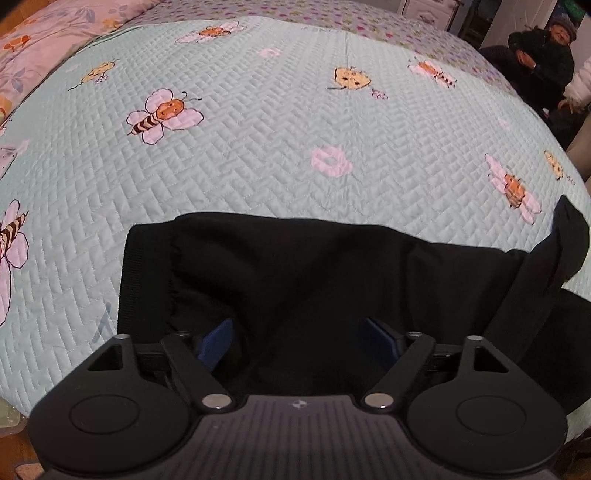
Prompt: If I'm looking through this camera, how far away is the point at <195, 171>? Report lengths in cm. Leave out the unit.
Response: 29.8

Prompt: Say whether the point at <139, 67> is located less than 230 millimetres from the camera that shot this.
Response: no

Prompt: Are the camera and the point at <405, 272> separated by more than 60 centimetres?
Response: no

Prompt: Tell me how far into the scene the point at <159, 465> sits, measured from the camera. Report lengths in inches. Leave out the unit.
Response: 1.4

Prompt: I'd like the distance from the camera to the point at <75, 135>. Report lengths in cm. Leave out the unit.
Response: 31.6

